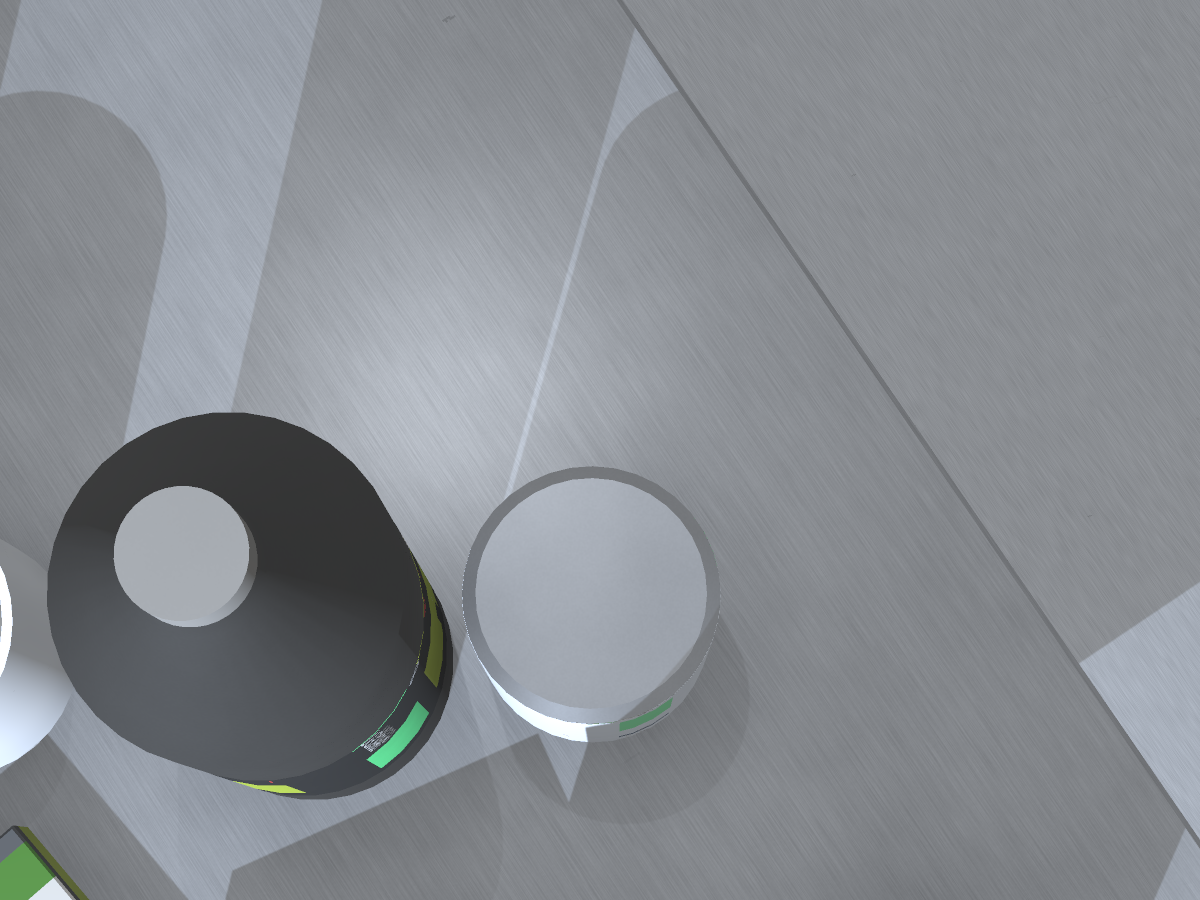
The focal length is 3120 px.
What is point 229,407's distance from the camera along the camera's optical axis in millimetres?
1008

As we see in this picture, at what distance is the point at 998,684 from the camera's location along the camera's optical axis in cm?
99.4

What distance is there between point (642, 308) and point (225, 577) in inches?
13.64

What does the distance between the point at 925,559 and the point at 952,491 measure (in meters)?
0.024

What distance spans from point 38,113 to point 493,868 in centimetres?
28.8

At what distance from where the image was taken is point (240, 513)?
27.98 inches

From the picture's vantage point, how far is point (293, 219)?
1.017m

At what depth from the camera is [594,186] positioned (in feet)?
3.341

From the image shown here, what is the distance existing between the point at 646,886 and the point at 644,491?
0.157m

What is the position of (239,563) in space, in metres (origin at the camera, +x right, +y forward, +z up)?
(-0.080, 0.688, -0.025)

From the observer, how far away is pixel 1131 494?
6.410 ft

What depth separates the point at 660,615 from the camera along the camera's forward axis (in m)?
0.888

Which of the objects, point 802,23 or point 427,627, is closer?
point 427,627

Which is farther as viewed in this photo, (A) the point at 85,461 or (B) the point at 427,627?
(A) the point at 85,461

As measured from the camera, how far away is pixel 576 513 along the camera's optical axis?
2.926ft

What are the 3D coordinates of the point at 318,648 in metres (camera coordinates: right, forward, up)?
(-0.067, 0.739, -0.047)

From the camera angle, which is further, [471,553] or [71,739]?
[71,739]
